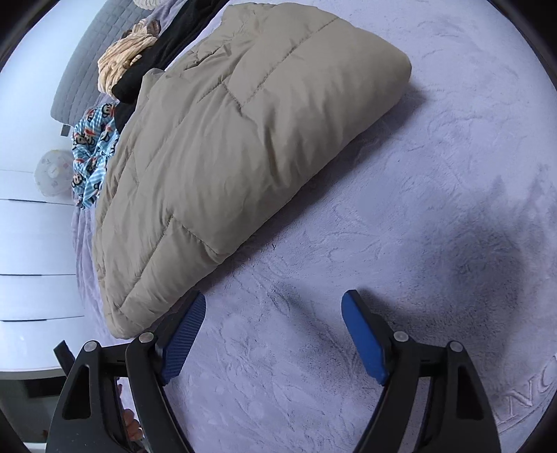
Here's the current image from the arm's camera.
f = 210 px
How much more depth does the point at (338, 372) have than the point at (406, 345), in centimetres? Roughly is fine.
The gap is 6 centimeters.
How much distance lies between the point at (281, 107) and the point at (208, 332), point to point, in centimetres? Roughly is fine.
Around 22 centimeters, point to point.
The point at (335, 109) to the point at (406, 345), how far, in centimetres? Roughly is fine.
They're about 11 centimeters apart.
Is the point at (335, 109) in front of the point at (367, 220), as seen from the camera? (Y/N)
Y
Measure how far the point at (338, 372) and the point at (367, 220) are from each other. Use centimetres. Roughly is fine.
About 10 centimeters, straight-line.
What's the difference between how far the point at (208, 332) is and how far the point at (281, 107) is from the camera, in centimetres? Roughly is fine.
Just about 11 centimeters.
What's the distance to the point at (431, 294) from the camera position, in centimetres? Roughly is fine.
Looks like 9 centimeters.
